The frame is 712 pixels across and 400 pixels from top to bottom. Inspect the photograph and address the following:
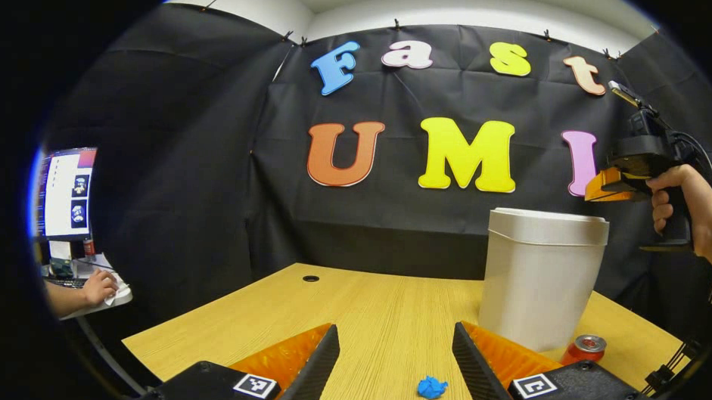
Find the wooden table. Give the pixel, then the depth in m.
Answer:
[375, 305], 0.511 m

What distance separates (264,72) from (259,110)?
8.77 inches

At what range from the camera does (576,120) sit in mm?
603

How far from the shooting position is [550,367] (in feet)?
0.179

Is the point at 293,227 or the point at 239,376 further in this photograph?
the point at 293,227

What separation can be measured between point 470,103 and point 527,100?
246 mm

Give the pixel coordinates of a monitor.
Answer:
(66,192)

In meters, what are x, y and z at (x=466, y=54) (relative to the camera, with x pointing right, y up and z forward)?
(0.416, 0.728, 0.779)

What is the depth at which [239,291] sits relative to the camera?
540 millimetres

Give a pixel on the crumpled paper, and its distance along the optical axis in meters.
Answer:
(432, 388), 0.195 meters

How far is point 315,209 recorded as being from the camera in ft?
2.770

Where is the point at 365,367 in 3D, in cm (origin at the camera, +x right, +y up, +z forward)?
(0.1, -27.4, 27.3)

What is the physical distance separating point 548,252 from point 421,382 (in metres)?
0.266

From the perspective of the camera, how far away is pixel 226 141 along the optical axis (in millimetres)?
818

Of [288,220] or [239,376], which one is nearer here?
[239,376]

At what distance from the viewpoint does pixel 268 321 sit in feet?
1.323

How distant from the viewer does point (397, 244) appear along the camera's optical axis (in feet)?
2.490

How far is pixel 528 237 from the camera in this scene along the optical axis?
0.259 meters

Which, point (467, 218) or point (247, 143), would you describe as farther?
point (247, 143)

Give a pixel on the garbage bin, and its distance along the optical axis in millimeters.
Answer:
(541, 278), 247 millimeters

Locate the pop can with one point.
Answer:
(587, 347)

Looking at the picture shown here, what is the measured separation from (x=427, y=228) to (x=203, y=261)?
796 millimetres
